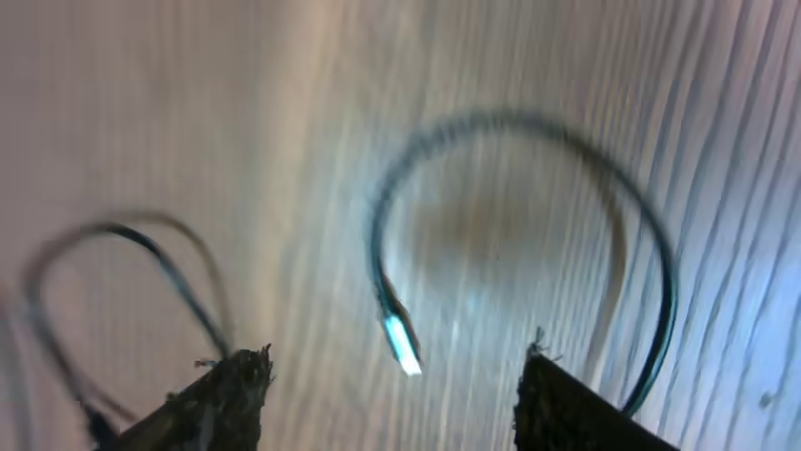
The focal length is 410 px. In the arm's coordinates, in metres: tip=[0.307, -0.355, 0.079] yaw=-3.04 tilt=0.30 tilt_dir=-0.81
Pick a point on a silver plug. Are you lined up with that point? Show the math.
Silver plug: pixel (401, 342)
Where the gripper would land: (435, 266)
Gap right in the picture ≈ -0.015 m
Gap up in the picture ≈ -0.037 m
Picture right, in the arm's axes = (cos(yaw), sin(yaw)) = (cos(-3.04), sin(-3.04)) = (-0.995, -0.101)
Picture up, in the arm's axes = (-sin(yaw), cos(yaw)) = (0.101, -0.995)
Move = gap right × picture right + gap up × picture up = -0.015 × (-0.995, -0.101) + (-0.037) × (0.101, -0.995) = (0.011, 0.038) m
New position = tip + move = (0.307, -0.355) + (0.011, 0.038) = (0.318, -0.317) m
Length of the move = √(0.011² + 0.038²) = 0.040 m
Lined up (within 0.02 m)? 0.040 ≥ 0.02, so no
